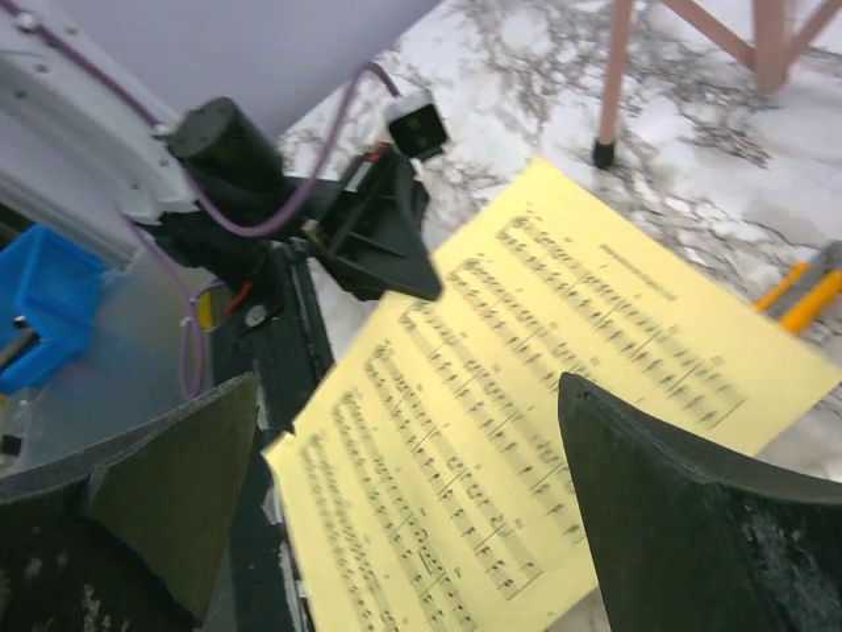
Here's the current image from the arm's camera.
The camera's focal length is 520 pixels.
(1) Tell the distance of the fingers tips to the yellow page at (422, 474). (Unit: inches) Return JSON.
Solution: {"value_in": 5.9}
